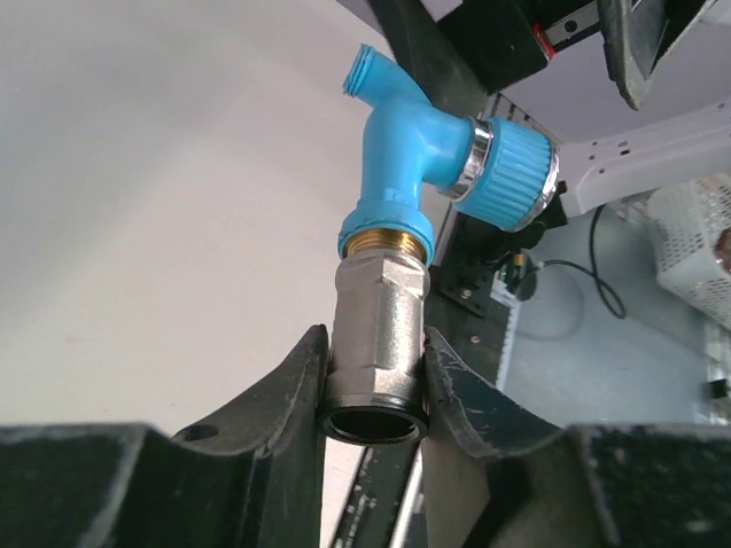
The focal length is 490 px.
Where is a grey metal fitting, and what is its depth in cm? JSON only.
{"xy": [379, 278], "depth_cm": 12.7}
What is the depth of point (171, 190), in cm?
46.4
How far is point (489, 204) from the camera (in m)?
0.178
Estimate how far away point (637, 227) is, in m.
0.843
